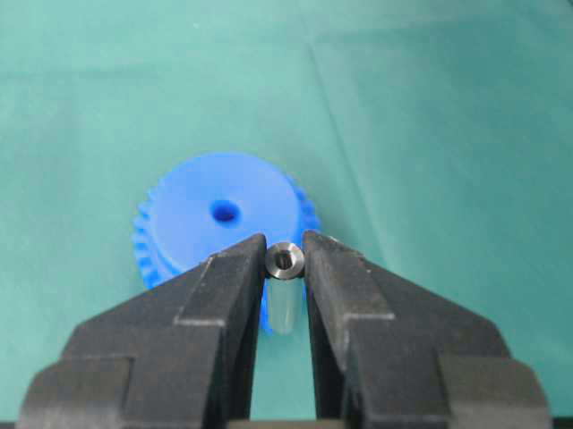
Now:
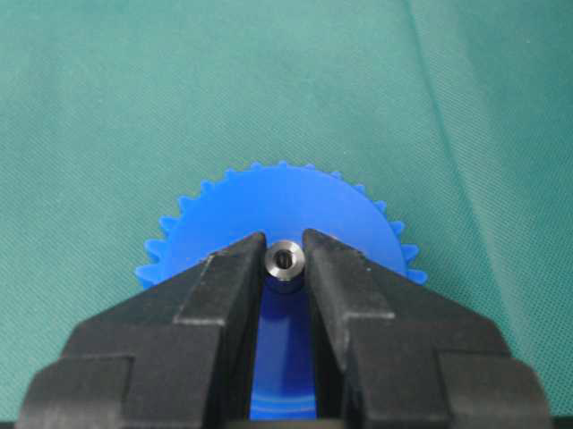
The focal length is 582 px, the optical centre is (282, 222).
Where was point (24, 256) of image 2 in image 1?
[61, 227]
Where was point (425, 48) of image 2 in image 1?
[329, 87]
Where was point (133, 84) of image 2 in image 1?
[130, 118]
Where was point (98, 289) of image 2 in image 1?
[111, 244]
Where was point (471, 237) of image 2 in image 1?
[357, 202]
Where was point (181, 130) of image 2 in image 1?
[163, 145]
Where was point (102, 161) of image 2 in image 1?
[111, 167]
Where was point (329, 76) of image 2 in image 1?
[263, 107]
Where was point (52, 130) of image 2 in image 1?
[76, 149]
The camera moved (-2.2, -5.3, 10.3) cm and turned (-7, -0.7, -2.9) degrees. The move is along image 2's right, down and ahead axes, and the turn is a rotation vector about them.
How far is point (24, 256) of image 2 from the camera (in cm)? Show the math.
Same point in image 1: (61, 227)
Lens distortion: small
With the camera's turn undone = (61, 227) rotated by (7, 0.7, 2.9) degrees = (69, 145)
Disparity in y = 145 - 256 = -111 px
Pixels from centre = 145 - 222 = -77 px
Depth = (focal length × move down - pixels from centre × move ahead) / disparity = (582 × (-5.3) - (-77) × 10.3) / (-111) = (-3084.6 - (-793.1)) / (-111) = -2291.5 / (-111) = 20.6 cm
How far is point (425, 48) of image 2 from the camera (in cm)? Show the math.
Same point in image 1: (329, 87)
Lens distortion: small
With the camera's turn undone = (329, 87) rotated by (7, 0.7, 2.9) degrees = (347, 12)
Disparity in x = 347 - 425 = -78 px
Pixels from centre = 347 - 282 = 65 px
Depth = (focal length × move right - pixels from centre × move ahead) / disparity = (582 × (-2.2) - 65 × 10.3) / (-78) = (-1280.4 - 669.5) / (-78) = -1949.9 / (-78) = 25.0 cm
